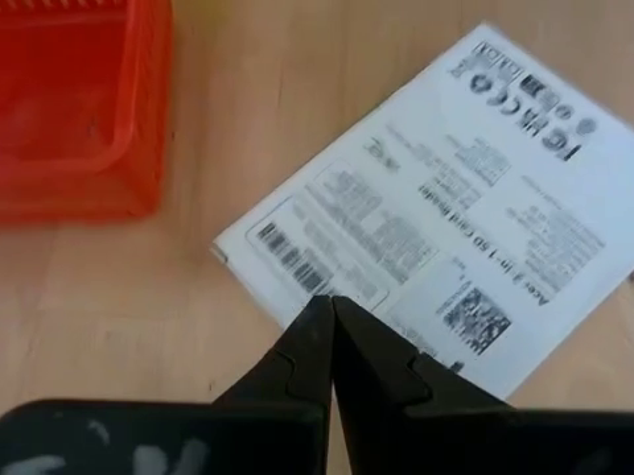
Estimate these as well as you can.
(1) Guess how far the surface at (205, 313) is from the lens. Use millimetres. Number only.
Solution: 134
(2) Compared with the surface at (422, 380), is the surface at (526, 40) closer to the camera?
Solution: No
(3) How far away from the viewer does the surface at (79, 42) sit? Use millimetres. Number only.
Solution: 165
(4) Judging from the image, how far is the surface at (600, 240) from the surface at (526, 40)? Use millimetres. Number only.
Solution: 89
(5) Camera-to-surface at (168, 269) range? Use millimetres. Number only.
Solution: 138
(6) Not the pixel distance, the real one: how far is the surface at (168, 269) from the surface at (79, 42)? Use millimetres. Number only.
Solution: 104
